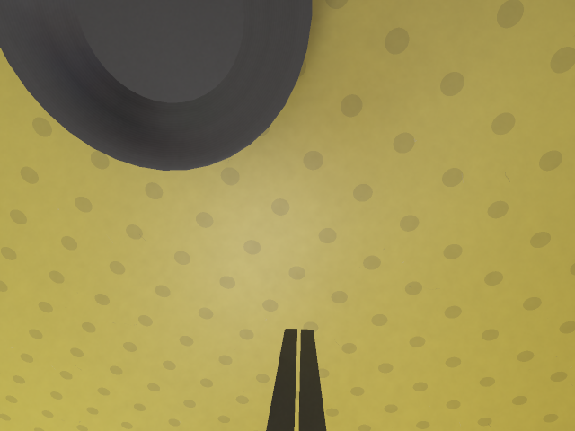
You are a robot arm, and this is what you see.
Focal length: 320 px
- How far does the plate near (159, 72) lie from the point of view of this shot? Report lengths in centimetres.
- roughly 17.1 centimetres
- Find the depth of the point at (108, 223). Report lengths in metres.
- roughly 0.220 metres
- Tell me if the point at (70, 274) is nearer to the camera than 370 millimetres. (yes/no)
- yes
